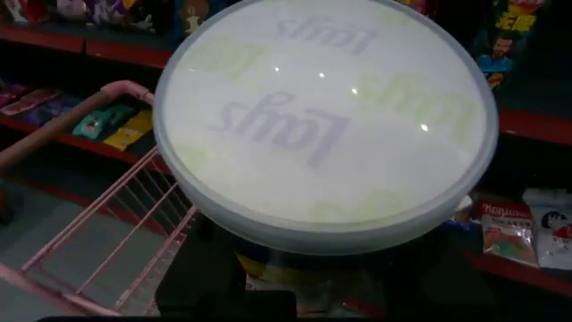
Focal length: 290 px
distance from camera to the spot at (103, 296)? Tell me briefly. Maybe 1.1 metres.
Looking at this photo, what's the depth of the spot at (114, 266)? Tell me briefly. Around 1.2 metres.
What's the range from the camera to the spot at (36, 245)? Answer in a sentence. The depth is 1.3 metres.
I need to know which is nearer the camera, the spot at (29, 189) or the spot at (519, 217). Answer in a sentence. It looks like the spot at (519, 217) is nearer.
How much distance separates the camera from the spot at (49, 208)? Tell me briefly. Depth: 1.5 metres.
